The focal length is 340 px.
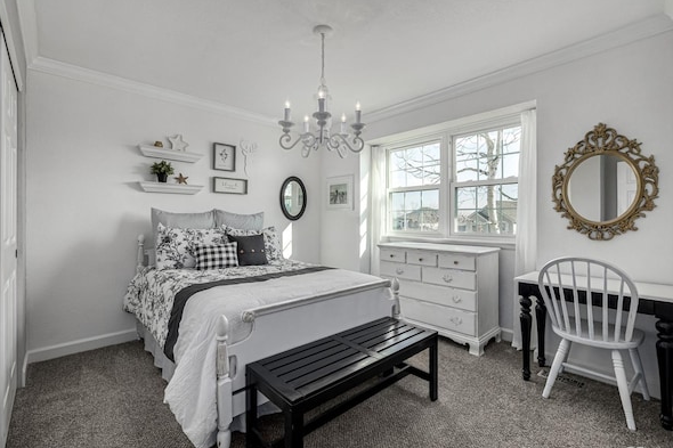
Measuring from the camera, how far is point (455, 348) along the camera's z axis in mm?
3115

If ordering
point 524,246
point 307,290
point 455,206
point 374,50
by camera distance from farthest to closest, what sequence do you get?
point 455,206 > point 524,246 > point 374,50 > point 307,290

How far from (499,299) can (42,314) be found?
4.12 meters

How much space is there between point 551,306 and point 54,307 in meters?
3.94

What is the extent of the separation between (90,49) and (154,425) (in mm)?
2766

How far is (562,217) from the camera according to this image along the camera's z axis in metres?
2.75

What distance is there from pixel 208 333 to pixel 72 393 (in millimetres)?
1366

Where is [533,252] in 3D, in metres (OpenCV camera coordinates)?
(1.77, 0.25, 3.04)

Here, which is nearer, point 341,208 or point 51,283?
point 51,283

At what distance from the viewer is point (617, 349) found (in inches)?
79.6

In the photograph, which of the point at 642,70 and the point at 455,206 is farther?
the point at 455,206

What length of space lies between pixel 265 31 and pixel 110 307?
2813 mm

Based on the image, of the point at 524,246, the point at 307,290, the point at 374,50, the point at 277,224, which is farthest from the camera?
the point at 277,224

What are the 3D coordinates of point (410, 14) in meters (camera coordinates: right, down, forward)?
(0.48, -1.36, 2.16)

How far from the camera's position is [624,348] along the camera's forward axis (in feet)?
6.46

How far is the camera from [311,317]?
2067mm

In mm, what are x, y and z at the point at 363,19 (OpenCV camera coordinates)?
(177, -1360, 2218)

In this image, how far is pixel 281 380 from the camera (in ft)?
5.30

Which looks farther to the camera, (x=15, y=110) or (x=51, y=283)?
(x=51, y=283)

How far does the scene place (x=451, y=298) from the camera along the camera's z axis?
10.2ft

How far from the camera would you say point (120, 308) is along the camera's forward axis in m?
3.21

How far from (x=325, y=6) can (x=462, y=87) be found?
5.79ft

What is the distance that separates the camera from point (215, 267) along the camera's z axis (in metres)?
2.91
